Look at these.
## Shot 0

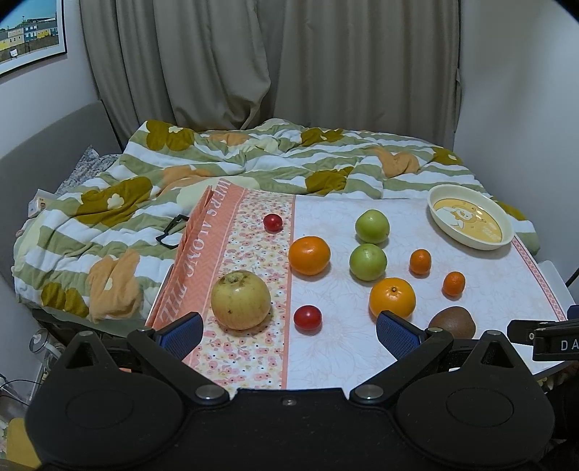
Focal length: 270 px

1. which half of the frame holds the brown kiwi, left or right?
right
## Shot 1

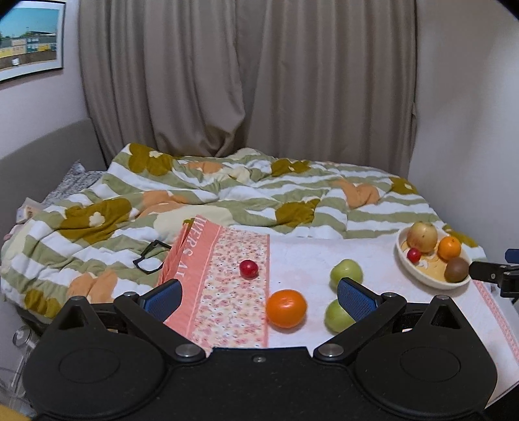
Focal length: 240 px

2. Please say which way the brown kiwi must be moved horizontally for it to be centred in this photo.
left
